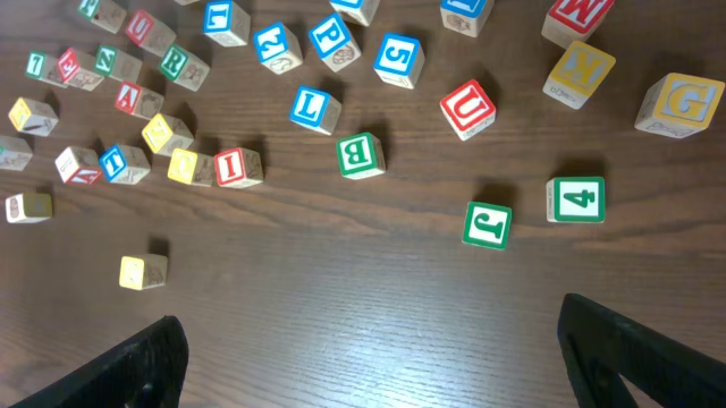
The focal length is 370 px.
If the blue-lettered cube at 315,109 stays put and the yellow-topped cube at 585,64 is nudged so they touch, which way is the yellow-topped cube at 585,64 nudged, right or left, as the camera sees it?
left

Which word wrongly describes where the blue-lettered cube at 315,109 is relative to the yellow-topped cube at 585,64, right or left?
right

